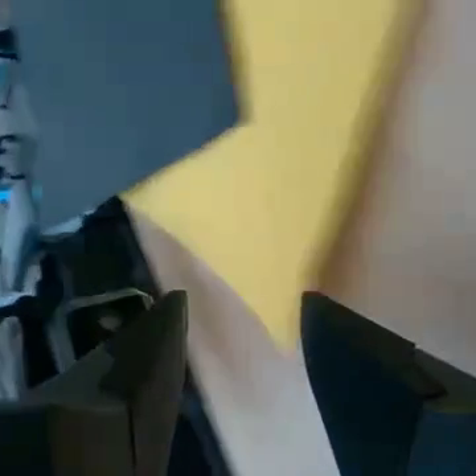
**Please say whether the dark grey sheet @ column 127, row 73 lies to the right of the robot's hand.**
No

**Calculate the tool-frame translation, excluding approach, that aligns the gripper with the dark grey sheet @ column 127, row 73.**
Left: 2.0 inches, then up: 2.3 inches

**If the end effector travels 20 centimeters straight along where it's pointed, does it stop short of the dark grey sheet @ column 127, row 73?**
No

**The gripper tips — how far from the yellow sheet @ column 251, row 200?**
Roughly 2.1 inches

